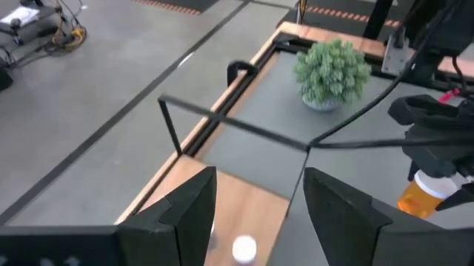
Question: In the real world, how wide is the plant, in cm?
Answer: The span of the plant from edge to edge is 13.7cm.

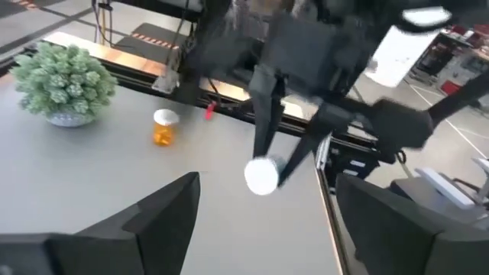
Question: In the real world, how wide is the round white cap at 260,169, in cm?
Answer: The span of the round white cap at 260,169 from edge to edge is 2.7cm.

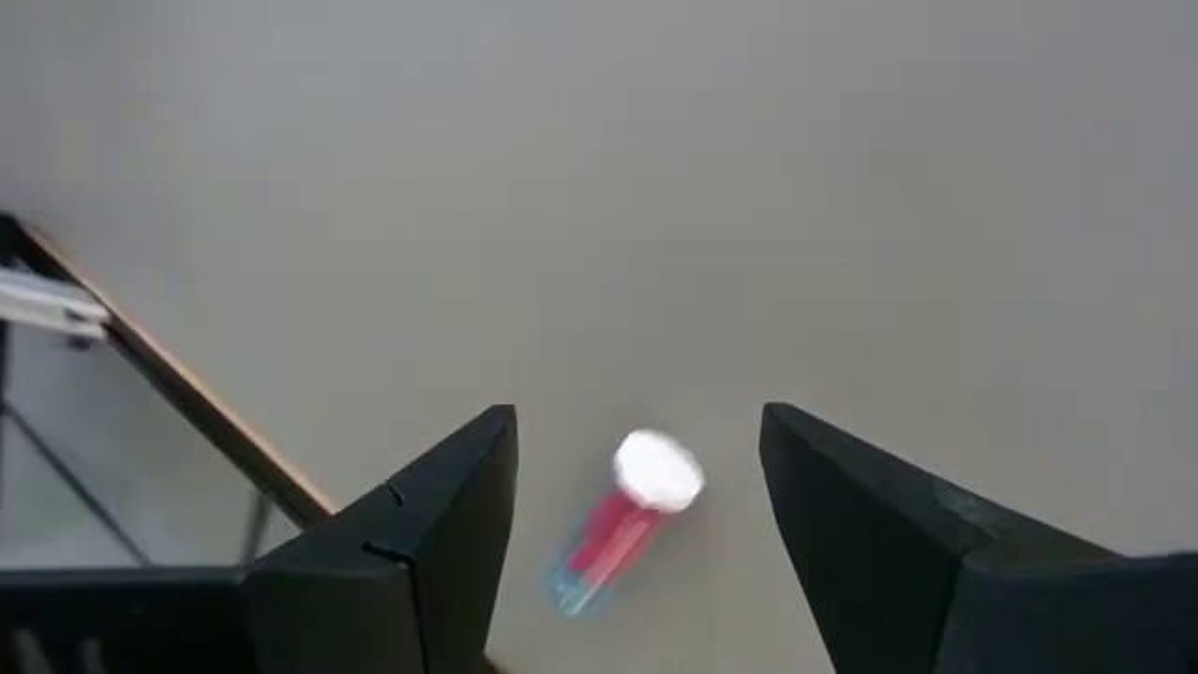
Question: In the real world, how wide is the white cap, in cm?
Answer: The span of the white cap from edge to edge is 2.5cm.

